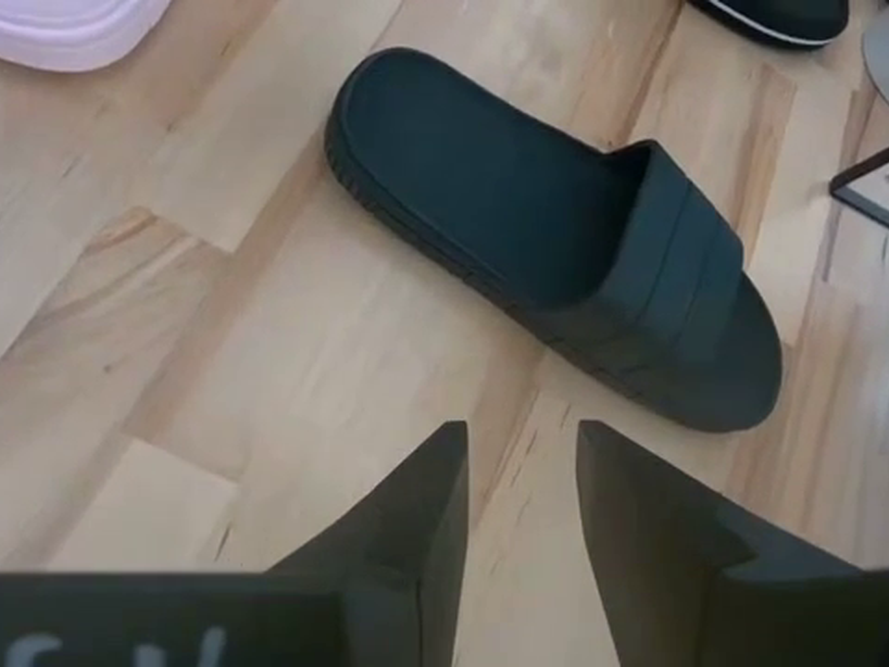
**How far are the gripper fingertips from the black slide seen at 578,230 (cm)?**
Approximately 17.6 centimeters.

